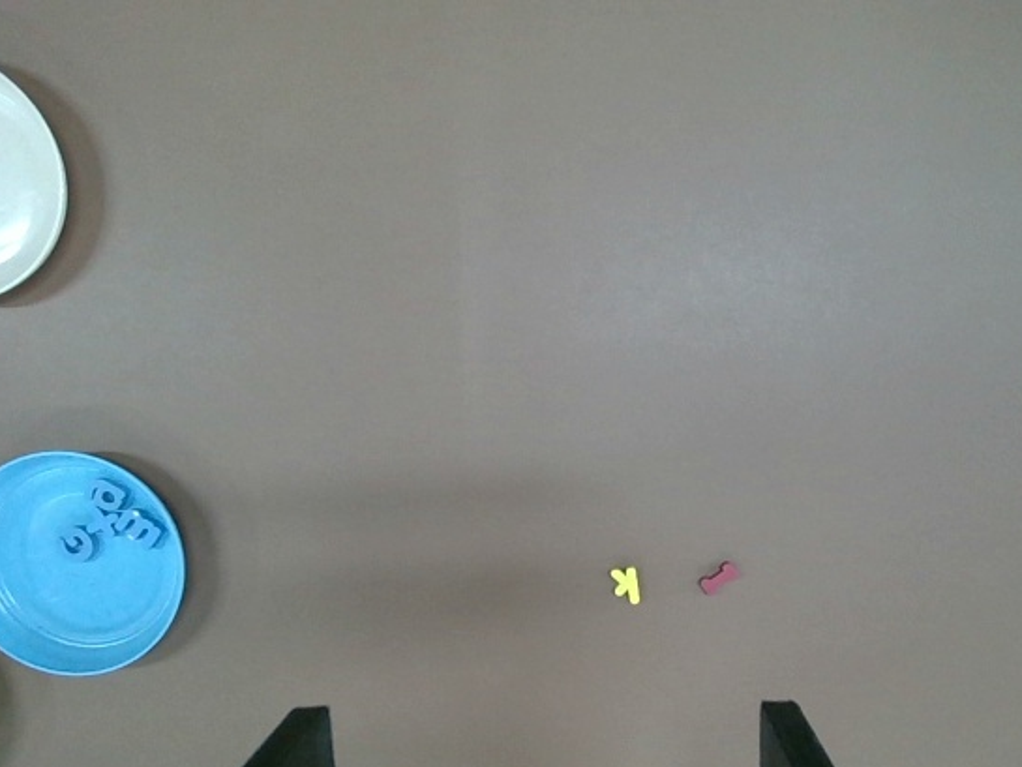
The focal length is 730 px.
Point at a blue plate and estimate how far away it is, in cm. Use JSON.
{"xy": [66, 608], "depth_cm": 64.3}
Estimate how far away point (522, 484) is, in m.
0.64
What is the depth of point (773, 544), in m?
0.64
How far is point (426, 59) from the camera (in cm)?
59.1
